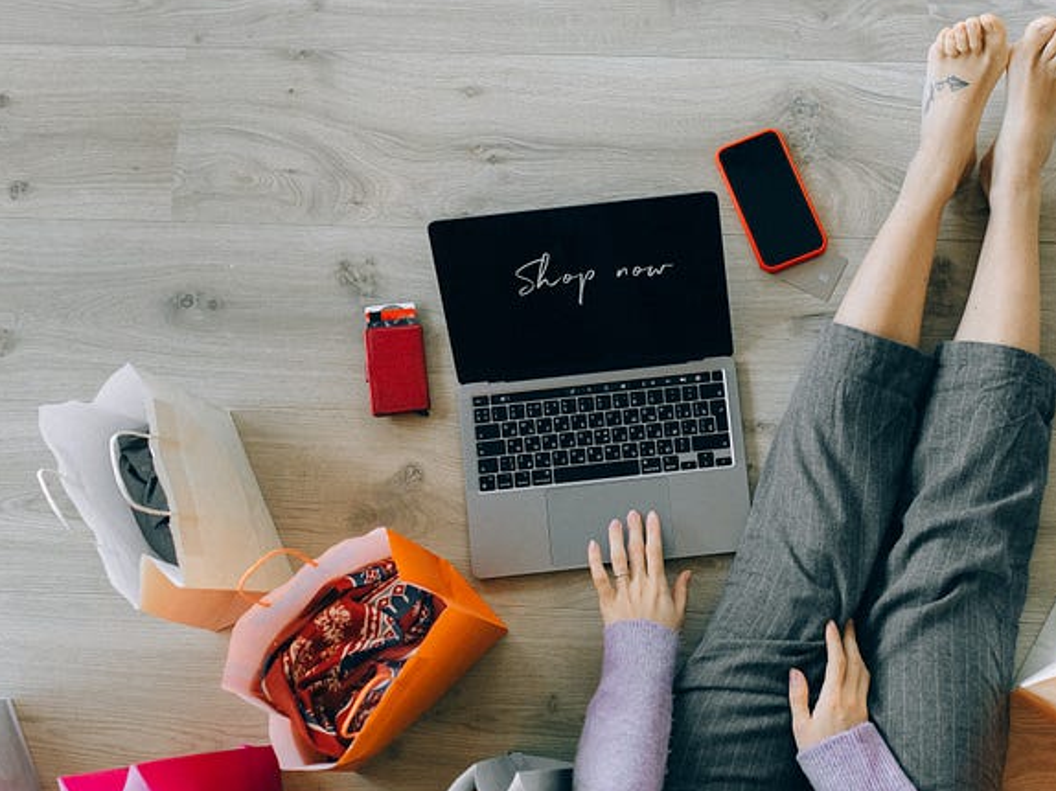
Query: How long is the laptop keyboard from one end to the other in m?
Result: 0.27 meters
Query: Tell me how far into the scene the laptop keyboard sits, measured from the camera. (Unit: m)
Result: 1.67 meters
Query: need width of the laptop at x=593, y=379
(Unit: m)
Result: 0.30 meters
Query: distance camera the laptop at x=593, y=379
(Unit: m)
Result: 1.67 meters
